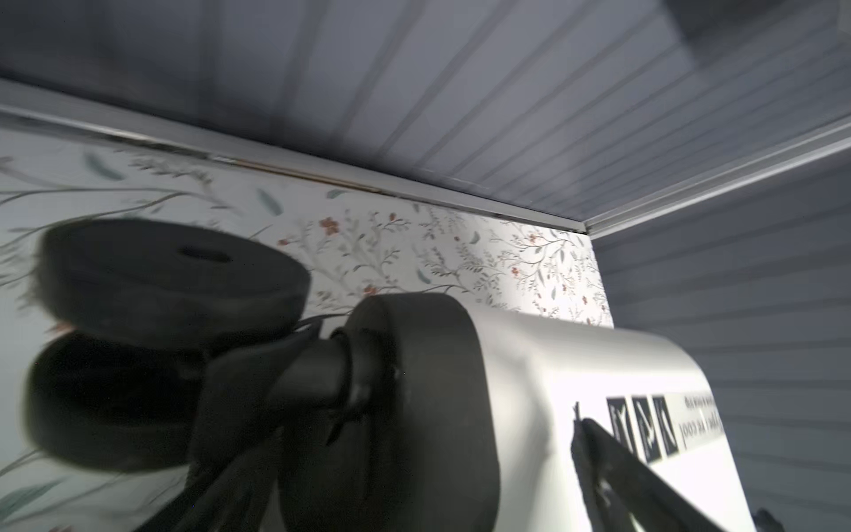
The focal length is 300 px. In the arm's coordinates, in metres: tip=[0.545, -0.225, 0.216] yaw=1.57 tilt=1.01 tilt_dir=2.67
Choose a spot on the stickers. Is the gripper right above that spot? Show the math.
Stickers: pixel (642, 428)
Going straight down, the gripper lands at: (278, 415)
Error right in the image ≈ 0.092 m
Error up in the image ≈ 0.000 m
Image right, in the arm's axes = (cos(yaw), sin(yaw)) = (cos(1.57), sin(1.57)) = (0.001, 1.000)
Image up, in the arm's axes = (-sin(yaw), cos(yaw)) = (-1.000, 0.001)
Move = error right × image right + error up × image up = 0.092 × (0.001, 1.000) + 0.000 × (-1.000, 0.001) = (0.000, 0.092) m
Target = tip + move = (0.545, -0.225) + (0.000, 0.092) = (0.545, -0.133) m
Length of the move = √(0.000² + 0.092²) = 0.092 m
Lined up (within 0.02 m)? 0.092 ≥ 0.02, so no
